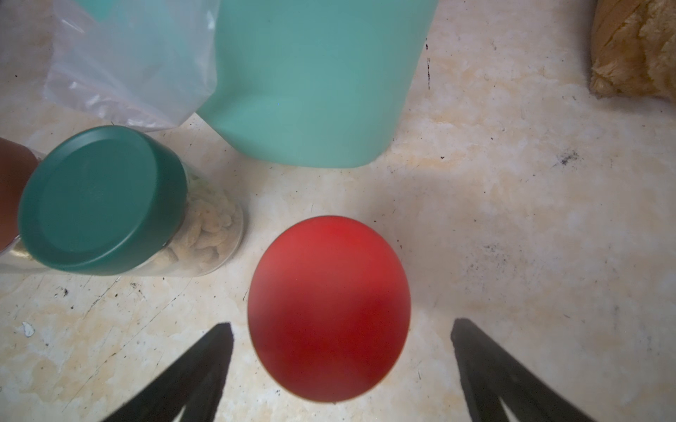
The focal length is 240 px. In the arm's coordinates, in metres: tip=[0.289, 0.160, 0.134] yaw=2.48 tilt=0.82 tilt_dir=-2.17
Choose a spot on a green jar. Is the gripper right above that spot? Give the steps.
Green jar: at (102, 199)
Spot straight below the gripper: (350, 320)
Gap right in the image ≈ -0.136 m
Gap up in the image ≈ 0.063 m
Image right, in the arm's axes = (cos(yaw), sin(yaw)) = (cos(2.48), sin(2.48)) = (-0.789, 0.614)
Image up, in the arm's axes = (-sin(yaw), cos(yaw)) = (-0.614, -0.789)
Move = gap right × image right + gap up × image up = -0.136 × (-0.789, 0.614) + 0.063 × (-0.614, -0.789) = (0.069, -0.133) m
Target = tip + move = (0.289, 0.160) + (0.069, -0.133) = (0.358, 0.027) m
Length of the move = √(0.069² + (-0.133)²) = 0.150 m
Lined up (within 0.02 m)? 0.150 ≥ 0.02, so no
